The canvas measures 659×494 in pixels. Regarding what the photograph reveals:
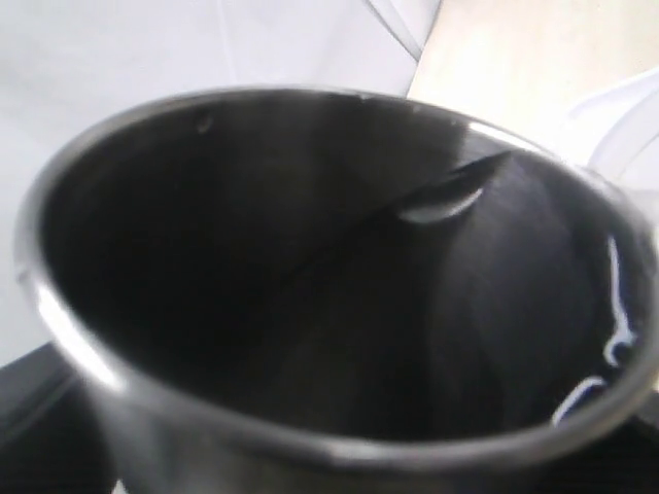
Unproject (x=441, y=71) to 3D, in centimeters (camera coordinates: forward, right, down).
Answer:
(63.6, 14.2, -19.1)

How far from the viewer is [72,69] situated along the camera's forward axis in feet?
1.372

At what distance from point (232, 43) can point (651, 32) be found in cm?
37.3

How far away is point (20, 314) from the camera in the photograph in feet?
1.138

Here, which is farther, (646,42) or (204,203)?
(646,42)

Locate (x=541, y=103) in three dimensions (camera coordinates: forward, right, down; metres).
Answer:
(0.439, 0.184, -0.104)

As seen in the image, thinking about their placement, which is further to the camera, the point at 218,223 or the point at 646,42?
the point at 646,42

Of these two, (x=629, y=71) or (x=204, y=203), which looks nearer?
(x=204, y=203)

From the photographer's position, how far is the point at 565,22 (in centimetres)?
48.2

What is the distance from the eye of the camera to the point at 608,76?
1.289 feet

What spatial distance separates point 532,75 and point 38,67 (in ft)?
1.388

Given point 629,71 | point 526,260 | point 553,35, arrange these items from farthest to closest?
point 553,35 → point 629,71 → point 526,260

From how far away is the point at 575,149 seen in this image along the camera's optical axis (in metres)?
0.373

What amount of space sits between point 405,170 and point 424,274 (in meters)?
0.028

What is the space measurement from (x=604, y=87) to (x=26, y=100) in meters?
0.440

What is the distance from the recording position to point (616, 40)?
1.343ft

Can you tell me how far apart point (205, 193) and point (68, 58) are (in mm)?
371

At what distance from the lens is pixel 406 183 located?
13.3cm

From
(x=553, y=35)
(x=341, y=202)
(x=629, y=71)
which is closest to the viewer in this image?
(x=341, y=202)

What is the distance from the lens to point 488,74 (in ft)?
1.768

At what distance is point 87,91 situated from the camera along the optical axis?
421 mm

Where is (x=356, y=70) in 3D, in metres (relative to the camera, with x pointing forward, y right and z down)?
(0.643, 0.037, -0.195)

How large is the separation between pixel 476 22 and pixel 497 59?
123mm
